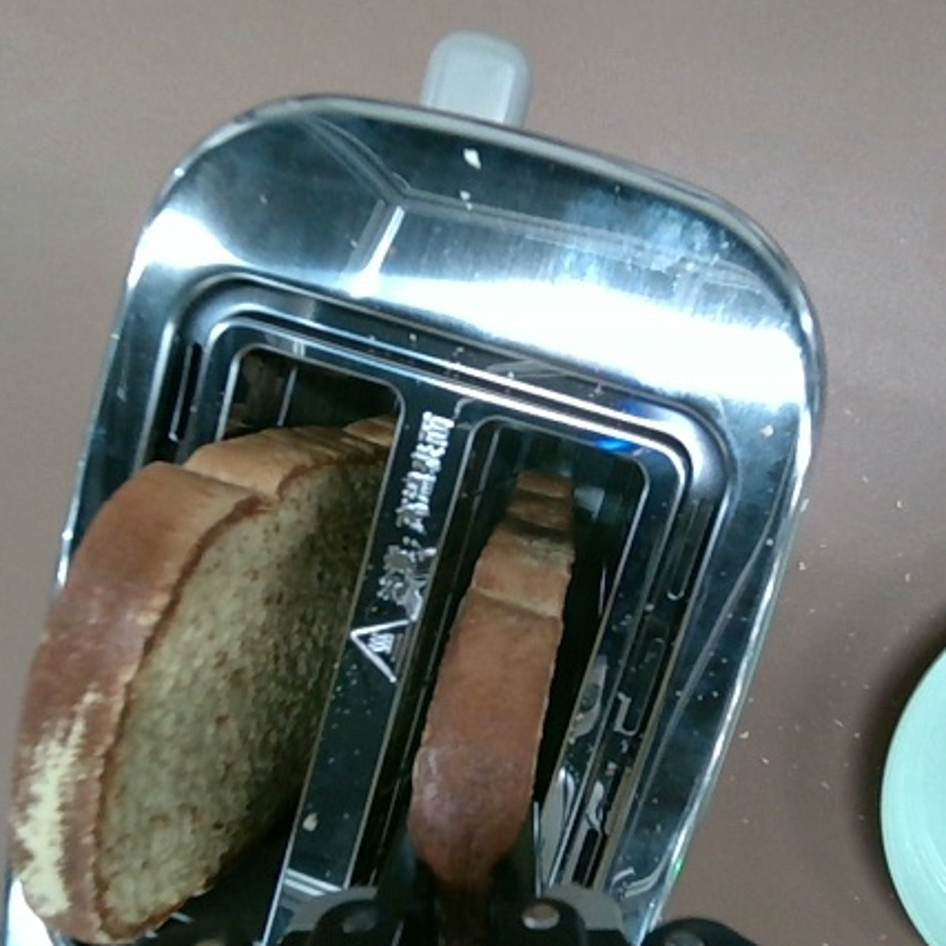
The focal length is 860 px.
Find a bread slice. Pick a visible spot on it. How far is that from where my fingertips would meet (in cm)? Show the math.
Where the fingertips would meet: pixel (469, 852), depth ≈ 16.4 cm
Bread slice: pixel (189, 650), depth ≈ 15.4 cm
Forward = object depth - fingertip depth = 15.4 - 16.4 = -1.0 cm
Right of the fingertips ≈ -5.0 cm
Down from the fingertips ≈ -4.0 cm
Total distance = sqrt(forward^2 + right^2 + down^2) = sqrt((-1.0)^2 + (-5.0)^2 + (-4.0)^2) = 6.5 cm
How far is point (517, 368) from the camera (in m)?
0.168
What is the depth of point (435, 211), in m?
0.165
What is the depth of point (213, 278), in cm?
17.3
